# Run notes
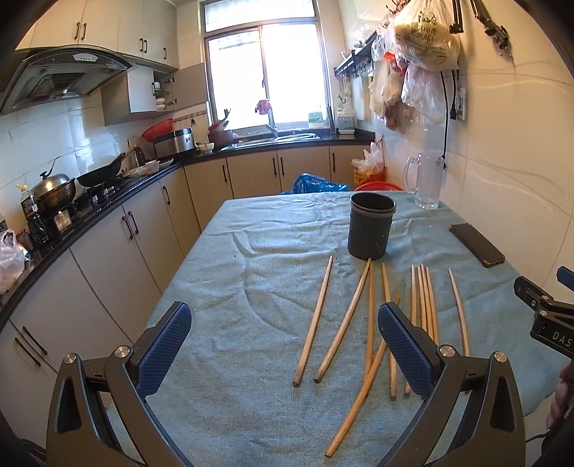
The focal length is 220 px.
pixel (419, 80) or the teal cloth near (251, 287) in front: The teal cloth near (251, 287)
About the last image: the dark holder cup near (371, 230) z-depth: 34.6 cm
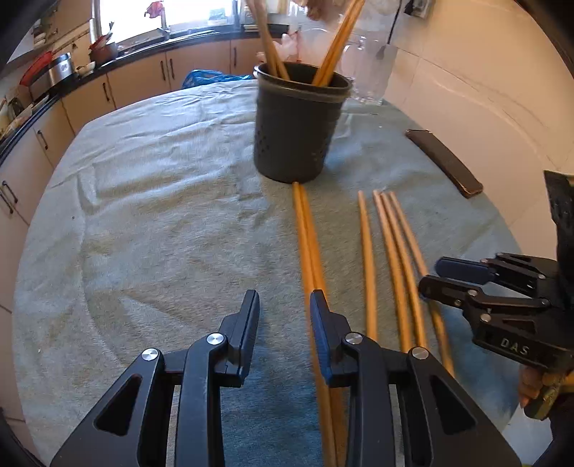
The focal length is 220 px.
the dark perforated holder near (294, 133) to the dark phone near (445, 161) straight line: 28.6 cm
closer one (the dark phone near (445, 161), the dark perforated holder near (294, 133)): The dark perforated holder
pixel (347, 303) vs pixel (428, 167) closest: Pixel (347, 303)
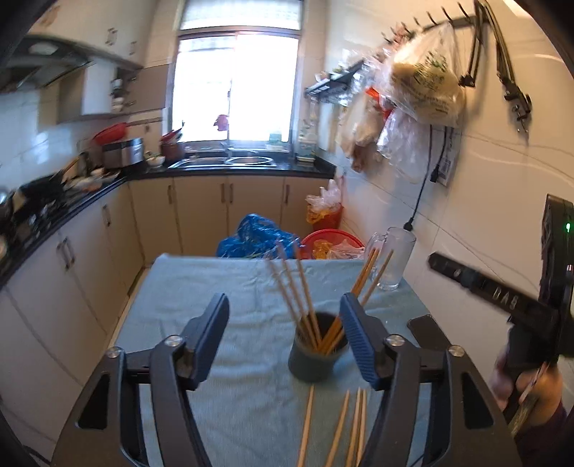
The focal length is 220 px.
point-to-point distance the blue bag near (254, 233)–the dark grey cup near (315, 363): 71.9 cm
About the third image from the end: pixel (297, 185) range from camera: 108.5 cm
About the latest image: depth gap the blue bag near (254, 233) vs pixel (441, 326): 41.2 cm
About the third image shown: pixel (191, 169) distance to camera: 128.4 cm
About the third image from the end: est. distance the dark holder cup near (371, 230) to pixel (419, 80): 71.7 cm
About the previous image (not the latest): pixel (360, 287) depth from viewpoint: 15.6 cm
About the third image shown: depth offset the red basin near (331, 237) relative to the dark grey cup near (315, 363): 77.2 cm
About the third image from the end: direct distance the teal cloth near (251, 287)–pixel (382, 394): 24.6 cm
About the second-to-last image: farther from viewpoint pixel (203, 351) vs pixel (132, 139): Pixel (132, 139)
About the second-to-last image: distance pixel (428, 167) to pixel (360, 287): 24.5 cm
